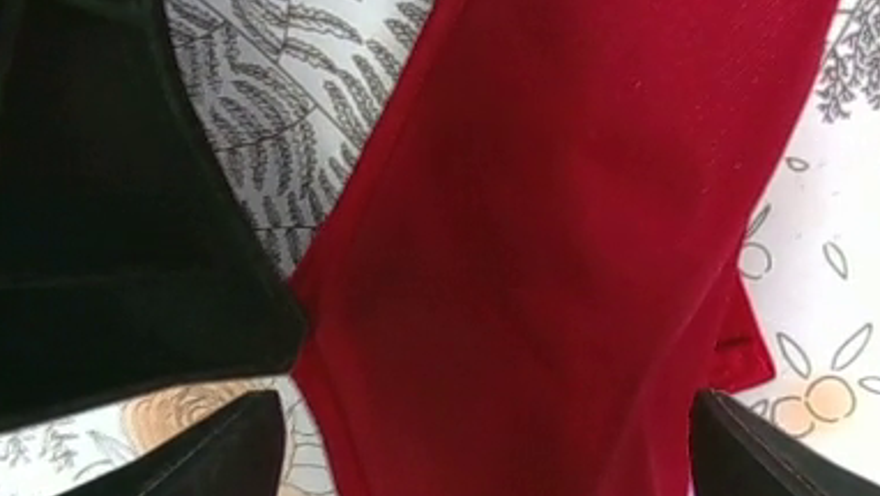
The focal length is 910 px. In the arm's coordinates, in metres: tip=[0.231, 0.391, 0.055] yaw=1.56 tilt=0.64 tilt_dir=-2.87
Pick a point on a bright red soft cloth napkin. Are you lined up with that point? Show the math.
Bright red soft cloth napkin: pixel (519, 287)
Going straight down, the gripper lands at: (517, 355)
Gap right in the image ≈ 0.001 m
Gap up in the image ≈ 0.014 m
Image right, in the arm's axes = (cos(yaw), sin(yaw)) = (cos(1.56), sin(1.56)) = (0.011, 1.000)
Image up, in the arm's axes = (-sin(yaw), cos(yaw)) = (-1.000, 0.011)
Move = gap right × image right + gap up × image up = 0.001 × (0.011, 1.000) + 0.014 × (-1.000, 0.011) = (-0.014, 0.001) m
New position = tip + move = (0.231, 0.391) + (-0.014, 0.001) = (0.217, 0.392) m
Distance to move = √((-0.014)² + 0.001²) = 0.014 m
Lined up (within 0.02 m)? 0.014 < 0.02, so yes
